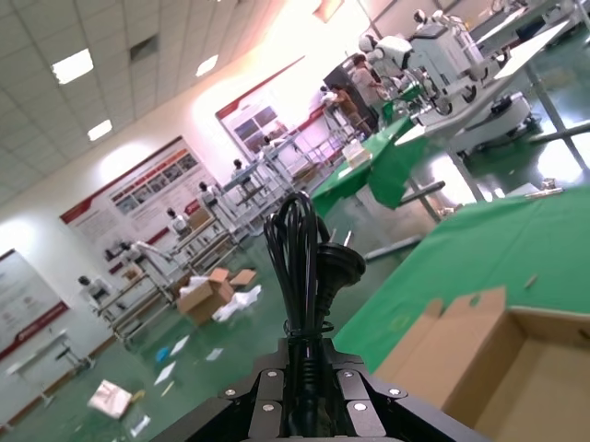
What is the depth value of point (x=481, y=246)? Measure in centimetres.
78.7 cm.

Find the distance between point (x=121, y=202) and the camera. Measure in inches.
326.3 in.

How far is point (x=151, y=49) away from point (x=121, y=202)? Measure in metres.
3.610 m.

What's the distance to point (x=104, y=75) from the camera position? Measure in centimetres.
595.4 cm.

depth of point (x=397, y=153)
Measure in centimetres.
271.3 cm.

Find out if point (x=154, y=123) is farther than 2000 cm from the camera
No.

